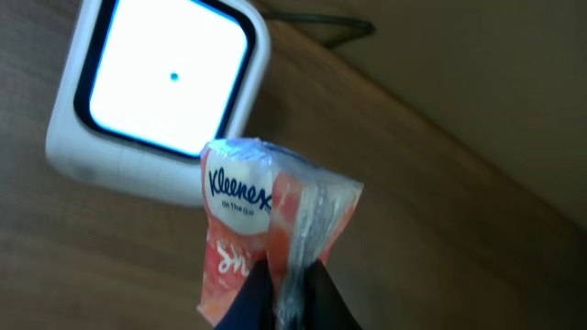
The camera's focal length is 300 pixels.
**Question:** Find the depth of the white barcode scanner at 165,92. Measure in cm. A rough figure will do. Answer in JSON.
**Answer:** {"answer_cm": 15}

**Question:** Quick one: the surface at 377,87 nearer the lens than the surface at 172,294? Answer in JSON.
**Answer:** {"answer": false}

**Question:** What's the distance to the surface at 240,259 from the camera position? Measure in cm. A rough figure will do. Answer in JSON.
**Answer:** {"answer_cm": 10}

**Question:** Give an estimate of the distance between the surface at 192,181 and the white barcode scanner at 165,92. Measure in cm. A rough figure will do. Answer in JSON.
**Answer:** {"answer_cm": 5}

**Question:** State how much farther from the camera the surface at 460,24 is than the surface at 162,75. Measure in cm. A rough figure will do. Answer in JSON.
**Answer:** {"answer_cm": 7}

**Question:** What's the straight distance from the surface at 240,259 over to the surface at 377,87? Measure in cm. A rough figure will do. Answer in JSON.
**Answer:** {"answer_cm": 26}

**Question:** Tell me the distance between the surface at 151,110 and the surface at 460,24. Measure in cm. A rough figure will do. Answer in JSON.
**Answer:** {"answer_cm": 22}

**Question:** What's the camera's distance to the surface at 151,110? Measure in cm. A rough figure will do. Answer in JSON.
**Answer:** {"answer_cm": 15}

